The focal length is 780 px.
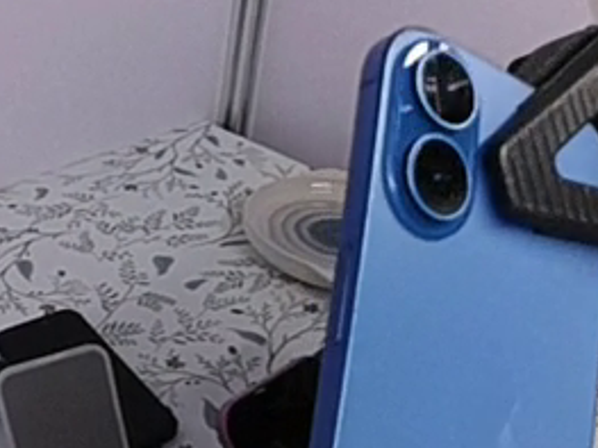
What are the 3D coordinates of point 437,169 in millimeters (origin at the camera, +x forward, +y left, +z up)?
(140, -25, 10)

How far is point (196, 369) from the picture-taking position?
550 millimetres

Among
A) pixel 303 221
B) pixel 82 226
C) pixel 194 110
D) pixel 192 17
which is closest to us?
pixel 82 226

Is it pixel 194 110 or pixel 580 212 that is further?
pixel 194 110

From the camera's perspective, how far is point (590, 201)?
0.509 feet

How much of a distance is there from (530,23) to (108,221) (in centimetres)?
45.2

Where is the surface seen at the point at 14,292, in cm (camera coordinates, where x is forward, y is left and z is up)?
(59.0, 22.7, -5.3)

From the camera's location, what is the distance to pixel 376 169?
13.5cm

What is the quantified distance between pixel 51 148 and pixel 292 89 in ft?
1.012

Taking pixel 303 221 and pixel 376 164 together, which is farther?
pixel 303 221

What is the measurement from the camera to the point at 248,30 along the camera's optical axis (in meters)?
0.925

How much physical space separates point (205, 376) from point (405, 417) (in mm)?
430

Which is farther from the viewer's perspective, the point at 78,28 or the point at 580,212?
the point at 78,28

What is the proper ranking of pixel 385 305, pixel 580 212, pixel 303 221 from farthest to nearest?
pixel 303 221, pixel 580 212, pixel 385 305

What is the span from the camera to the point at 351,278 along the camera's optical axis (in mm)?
131

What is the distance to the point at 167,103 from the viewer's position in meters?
0.893

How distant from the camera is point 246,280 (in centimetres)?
66.2

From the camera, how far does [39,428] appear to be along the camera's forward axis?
37.3 cm

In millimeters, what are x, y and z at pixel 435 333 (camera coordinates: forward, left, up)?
(137, -25, -20)

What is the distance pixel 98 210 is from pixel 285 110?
1.026 ft

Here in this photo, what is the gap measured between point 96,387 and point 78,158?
1.522ft

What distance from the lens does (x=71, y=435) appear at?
384 millimetres

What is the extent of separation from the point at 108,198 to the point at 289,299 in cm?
22.3
